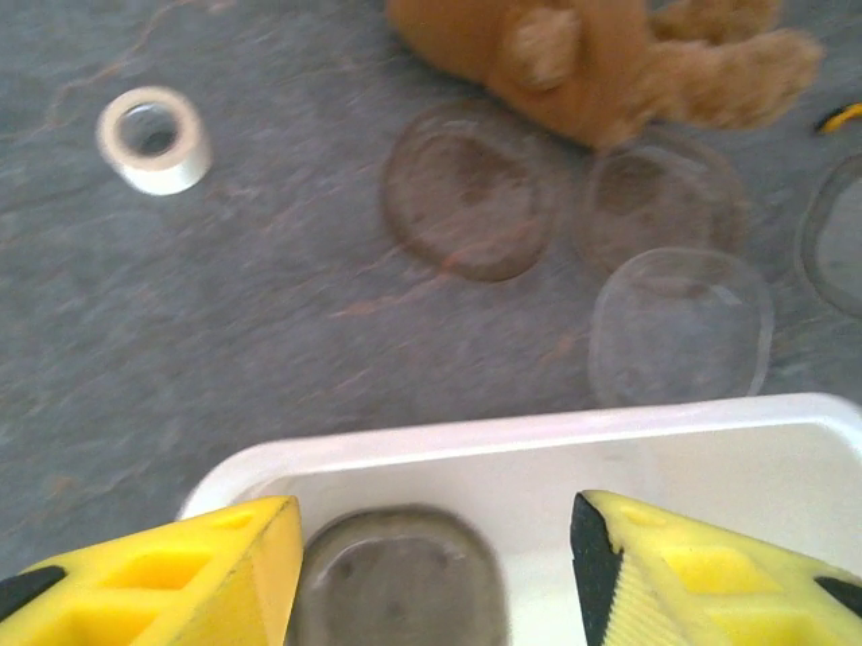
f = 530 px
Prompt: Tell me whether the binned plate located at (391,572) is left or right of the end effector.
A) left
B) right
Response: A

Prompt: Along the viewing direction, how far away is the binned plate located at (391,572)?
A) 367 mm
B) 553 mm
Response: A

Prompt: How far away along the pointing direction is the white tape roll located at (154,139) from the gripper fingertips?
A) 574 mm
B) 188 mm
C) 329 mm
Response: C

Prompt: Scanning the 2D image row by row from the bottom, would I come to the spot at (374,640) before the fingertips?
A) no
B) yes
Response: B

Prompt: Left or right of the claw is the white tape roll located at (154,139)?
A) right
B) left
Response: B

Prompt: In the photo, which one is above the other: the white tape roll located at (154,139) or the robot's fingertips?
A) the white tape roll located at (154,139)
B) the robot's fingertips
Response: A

